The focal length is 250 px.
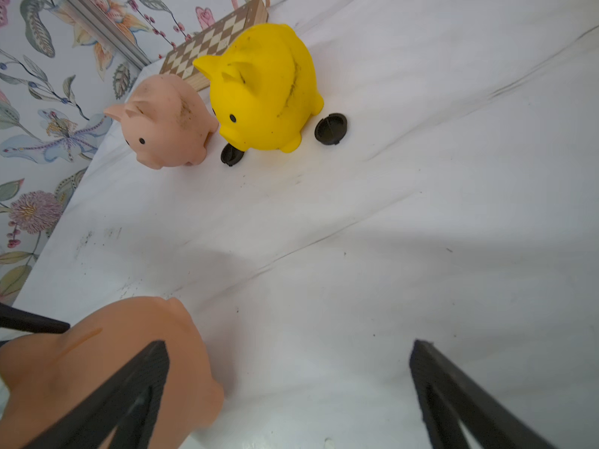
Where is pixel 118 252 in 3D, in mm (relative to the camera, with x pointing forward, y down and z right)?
(369, 40, -275)

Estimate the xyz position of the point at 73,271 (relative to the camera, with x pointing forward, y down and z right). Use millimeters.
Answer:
(411, 74, -386)

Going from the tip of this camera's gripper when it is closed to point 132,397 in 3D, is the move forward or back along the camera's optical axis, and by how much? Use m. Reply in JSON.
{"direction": "back", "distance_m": 0.021}

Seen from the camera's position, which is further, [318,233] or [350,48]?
[350,48]

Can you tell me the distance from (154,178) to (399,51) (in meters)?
0.388

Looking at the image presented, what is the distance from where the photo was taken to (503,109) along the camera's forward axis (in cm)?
20.1

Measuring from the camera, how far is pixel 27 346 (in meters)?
0.139

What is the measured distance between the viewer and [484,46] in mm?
227

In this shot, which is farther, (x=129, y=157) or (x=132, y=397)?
(x=129, y=157)

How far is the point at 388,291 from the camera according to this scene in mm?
190

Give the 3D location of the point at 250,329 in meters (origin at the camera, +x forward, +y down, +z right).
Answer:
(0.227, 0.088, -0.044)

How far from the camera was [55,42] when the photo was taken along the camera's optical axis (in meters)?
0.546

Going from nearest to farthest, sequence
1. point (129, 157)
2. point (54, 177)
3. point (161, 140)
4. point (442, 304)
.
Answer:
point (442, 304)
point (161, 140)
point (129, 157)
point (54, 177)

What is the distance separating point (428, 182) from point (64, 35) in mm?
852

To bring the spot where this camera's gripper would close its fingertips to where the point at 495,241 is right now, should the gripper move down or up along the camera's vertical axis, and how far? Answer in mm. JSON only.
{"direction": "up", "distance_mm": 37}

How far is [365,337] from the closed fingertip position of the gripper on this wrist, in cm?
10.6

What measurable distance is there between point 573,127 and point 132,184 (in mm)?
545

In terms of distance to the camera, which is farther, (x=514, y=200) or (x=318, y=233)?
(x=318, y=233)

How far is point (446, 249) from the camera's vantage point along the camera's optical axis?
0.184m

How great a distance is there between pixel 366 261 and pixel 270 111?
0.480 ft

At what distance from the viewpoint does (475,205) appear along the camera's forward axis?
0.609ft

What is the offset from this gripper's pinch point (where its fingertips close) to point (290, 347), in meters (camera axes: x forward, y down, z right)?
(0.109, 0.045, -0.003)

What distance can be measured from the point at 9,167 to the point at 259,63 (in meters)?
0.657

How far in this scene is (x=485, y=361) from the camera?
0.155m

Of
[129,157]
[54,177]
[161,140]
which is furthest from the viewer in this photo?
[54,177]

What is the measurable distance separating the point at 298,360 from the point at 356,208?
0.413 feet

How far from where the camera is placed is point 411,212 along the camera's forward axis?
0.203 metres
